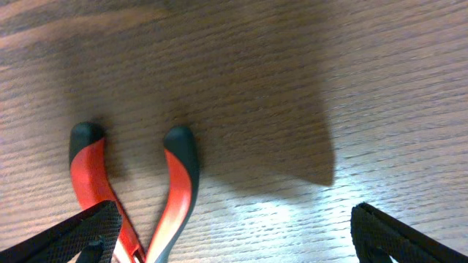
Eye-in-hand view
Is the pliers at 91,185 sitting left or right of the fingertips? Left.
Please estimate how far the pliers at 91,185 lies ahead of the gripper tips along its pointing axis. 14 millimeters.
